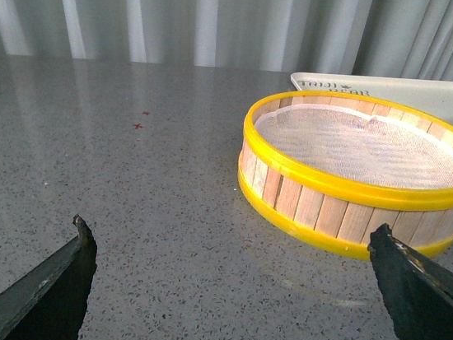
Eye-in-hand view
**Side of the yellow-rimmed wooden steamer basket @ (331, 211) with respect to the end effector: left or right?**
right

**Would a 8.3cm advance of the TCP along its approach vector fall short of the yellow-rimmed wooden steamer basket? (Y/N)**
Y

